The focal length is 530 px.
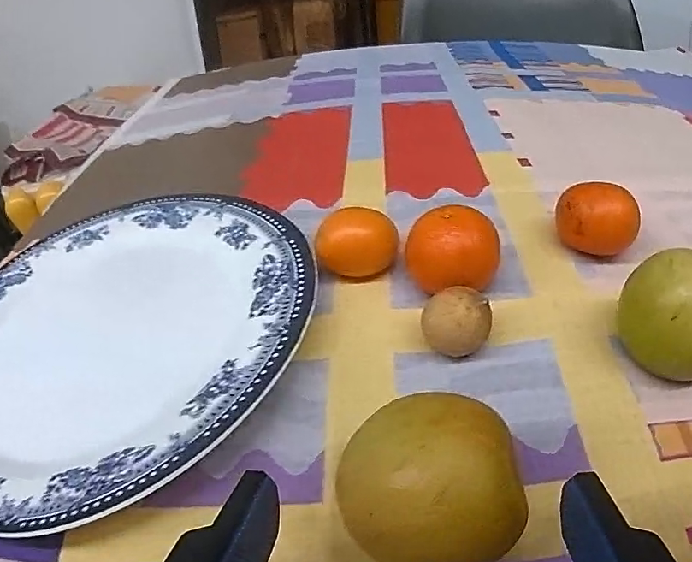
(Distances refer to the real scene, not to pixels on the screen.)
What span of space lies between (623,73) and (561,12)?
0.693 feet

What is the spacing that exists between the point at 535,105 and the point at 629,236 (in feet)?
0.773

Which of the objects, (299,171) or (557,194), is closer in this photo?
(557,194)

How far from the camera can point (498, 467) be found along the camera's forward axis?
109mm

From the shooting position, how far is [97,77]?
4.964 feet

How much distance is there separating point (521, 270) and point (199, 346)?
14.3 centimetres

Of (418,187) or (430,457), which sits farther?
(418,187)

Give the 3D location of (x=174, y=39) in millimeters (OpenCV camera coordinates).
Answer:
(-550, -755, 1461)

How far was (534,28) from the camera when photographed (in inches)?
25.72

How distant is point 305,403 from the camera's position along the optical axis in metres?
0.183

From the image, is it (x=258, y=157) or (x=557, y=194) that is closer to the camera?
(x=557, y=194)

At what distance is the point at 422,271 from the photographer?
20.8cm

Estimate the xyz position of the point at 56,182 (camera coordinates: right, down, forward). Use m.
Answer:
(-0.681, -0.245, 1.089)

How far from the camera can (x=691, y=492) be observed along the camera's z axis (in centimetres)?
12.9

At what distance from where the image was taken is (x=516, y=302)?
21.1cm

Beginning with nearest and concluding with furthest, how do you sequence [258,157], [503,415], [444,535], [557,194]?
[444,535]
[503,415]
[557,194]
[258,157]

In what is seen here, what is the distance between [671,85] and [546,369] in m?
0.486

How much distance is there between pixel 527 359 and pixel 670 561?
0.120 meters

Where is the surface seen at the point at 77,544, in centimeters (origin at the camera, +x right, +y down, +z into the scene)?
(-9.4, 8.4, 14.5)

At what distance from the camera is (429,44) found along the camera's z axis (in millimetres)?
631

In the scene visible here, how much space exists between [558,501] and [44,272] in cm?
28.4

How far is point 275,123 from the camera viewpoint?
42.5 centimetres

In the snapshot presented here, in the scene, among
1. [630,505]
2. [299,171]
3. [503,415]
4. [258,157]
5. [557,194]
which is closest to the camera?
[630,505]
